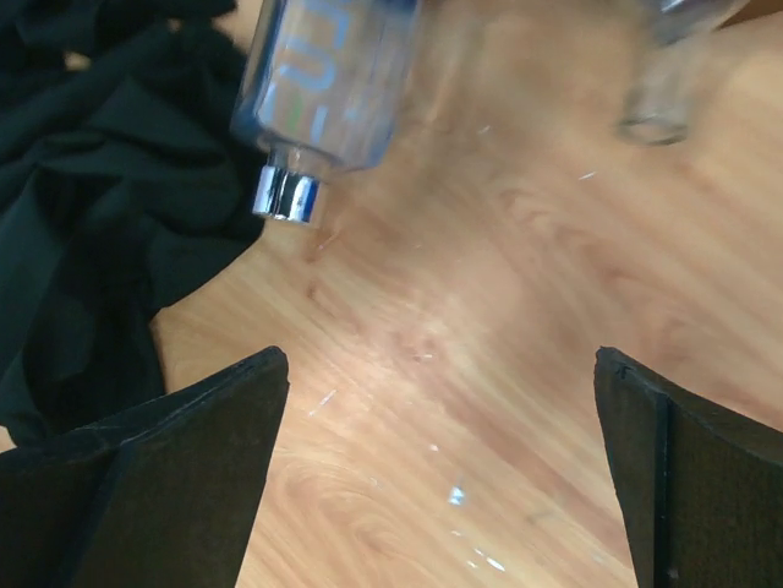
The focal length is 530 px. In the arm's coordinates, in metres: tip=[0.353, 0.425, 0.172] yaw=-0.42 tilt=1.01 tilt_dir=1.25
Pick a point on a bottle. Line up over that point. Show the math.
Bottle: pixel (330, 48)
Where the gripper would land: (491, 361)
Gap right in the picture ≈ -0.058 m
Gap up in the picture ≈ 0.130 m
Picture right, in the arm's axes = (cos(yaw), sin(yaw)) = (cos(-0.42), sin(-0.42)) = (0.913, -0.408)
Picture up, in the arm's axes = (-sin(yaw), cos(yaw)) = (0.408, 0.913)
Move = gap right × picture right + gap up × picture up = -0.058 × (0.913, -0.408) + 0.130 × (0.408, 0.913) = (0.000, 0.142) m
Target = tip + move = (0.353, 0.425) + (0.000, 0.142) = (0.353, 0.567) m
Distance to move = √(0.000² + 0.142²) = 0.142 m
Lined up before moving (within 0.02 m)? 0.142 ≥ 0.02, so no
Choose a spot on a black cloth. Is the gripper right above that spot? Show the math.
Black cloth: pixel (104, 174)
Where the gripper would land: (491, 361)
Gap right in the picture ≈ -0.192 m
Gap up in the picture ≈ 0.094 m
Picture right, in the arm's axes = (cos(yaw), sin(yaw)) = (cos(-0.42), sin(-0.42)) = (0.913, -0.408)
Picture up, in the arm's axes = (-sin(yaw), cos(yaw)) = (0.408, 0.913)
Move = gap right × picture right + gap up × picture up = -0.192 × (0.913, -0.408) + 0.094 × (0.408, 0.913) = (-0.137, 0.164) m
Target = tip + move = (0.353, 0.425) + (-0.137, 0.164) = (0.216, 0.589) m
Distance to move = √((-0.137)² + 0.164²) = 0.214 m
Lined up (within 0.02 m)? 0.214 ≥ 0.02, so no
